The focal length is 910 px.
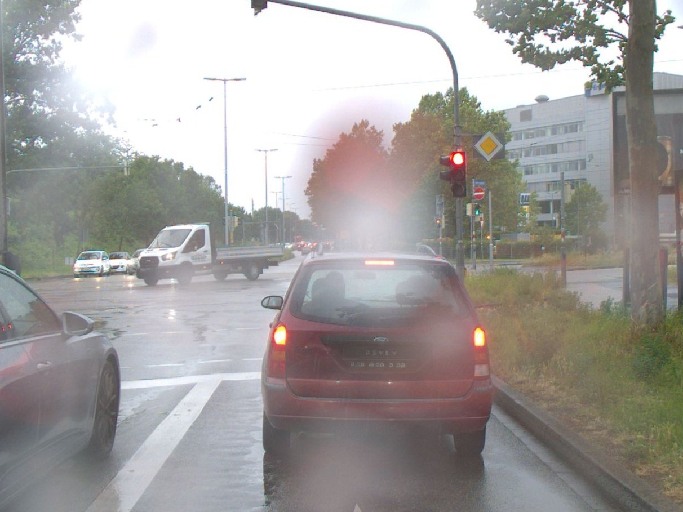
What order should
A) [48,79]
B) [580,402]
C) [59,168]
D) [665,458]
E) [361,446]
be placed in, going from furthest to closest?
[48,79] > [59,168] > [580,402] > [665,458] > [361,446]

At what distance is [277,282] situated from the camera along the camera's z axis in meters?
6.13

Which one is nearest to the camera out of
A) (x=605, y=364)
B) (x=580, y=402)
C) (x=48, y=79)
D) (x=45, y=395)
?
(x=45, y=395)

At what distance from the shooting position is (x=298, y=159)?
6077 mm

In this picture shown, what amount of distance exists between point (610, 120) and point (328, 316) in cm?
276

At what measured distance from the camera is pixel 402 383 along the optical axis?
606cm

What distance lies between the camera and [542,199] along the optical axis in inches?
287

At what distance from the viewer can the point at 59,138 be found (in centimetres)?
6350

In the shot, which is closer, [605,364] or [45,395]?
[45,395]

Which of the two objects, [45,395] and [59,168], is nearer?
[45,395]

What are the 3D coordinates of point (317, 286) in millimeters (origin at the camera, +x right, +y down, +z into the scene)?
(-164, 197, 6164)

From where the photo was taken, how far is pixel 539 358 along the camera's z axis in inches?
380

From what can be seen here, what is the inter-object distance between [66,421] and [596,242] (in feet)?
13.6

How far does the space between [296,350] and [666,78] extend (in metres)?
3.52

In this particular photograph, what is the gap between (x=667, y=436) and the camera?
20.2 feet

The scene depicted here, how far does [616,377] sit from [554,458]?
1813 mm

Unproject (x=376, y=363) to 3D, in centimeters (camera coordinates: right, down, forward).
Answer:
(24, 68, 607)

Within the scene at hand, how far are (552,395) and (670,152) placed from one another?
8.70 feet

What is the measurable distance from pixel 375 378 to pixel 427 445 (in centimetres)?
55

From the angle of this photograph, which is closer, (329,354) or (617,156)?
(329,354)

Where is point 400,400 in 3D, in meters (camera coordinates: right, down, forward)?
(0.39, 0.92, 6.08)

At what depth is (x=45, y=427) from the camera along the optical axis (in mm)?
5015

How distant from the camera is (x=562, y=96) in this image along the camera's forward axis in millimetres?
7197
